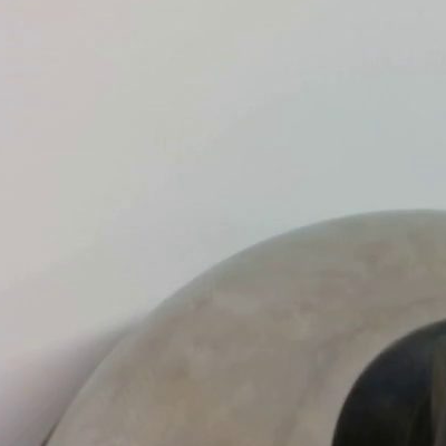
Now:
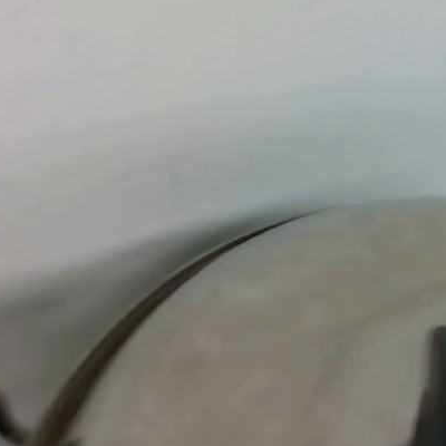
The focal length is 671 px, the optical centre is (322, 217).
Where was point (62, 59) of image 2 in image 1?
out of view
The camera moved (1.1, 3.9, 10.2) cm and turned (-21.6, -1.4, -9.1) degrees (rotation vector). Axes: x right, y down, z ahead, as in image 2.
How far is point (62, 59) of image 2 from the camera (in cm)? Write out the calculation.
Match in image 1: out of view, so can't triangulate
Estimated depth ≈ 19.4 cm
